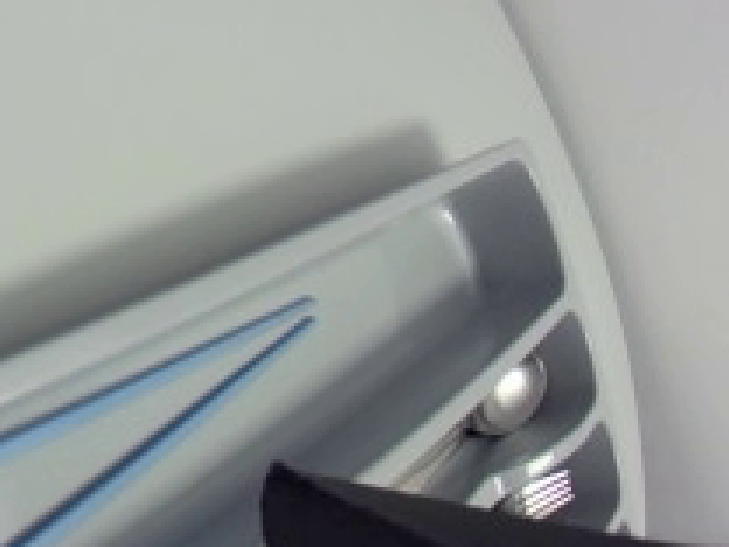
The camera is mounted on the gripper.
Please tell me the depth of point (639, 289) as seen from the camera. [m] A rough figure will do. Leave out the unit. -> 0.69
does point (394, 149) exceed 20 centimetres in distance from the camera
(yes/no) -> Yes
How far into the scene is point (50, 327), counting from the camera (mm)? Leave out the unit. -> 237
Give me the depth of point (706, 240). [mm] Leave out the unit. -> 645
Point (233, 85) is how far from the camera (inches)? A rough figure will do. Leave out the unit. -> 13
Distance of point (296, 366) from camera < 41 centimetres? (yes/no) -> Yes
